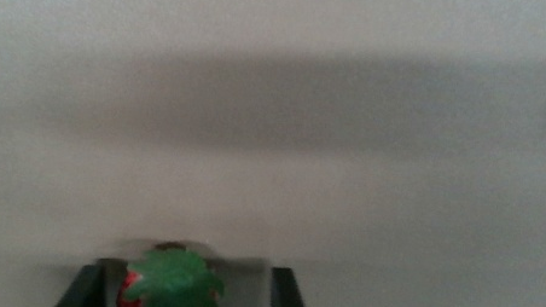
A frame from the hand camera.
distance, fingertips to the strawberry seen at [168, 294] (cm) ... 3.1
